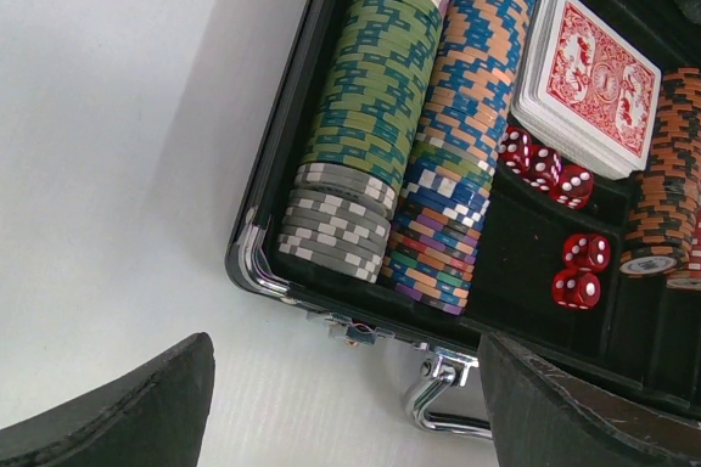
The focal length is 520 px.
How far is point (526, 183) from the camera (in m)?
0.257
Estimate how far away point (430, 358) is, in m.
0.215
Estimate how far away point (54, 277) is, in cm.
17.6
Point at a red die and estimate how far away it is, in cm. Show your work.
Position in the image: (587, 247)
Endpoints: (564, 252), (610, 252)
Span in the image = 610 - 564 = 46 px
Physical span ≈ 2.3 cm
Distance from the camera = focal length × physical span / span in the image = 520 × 2.3 / 46 = 26.0 cm
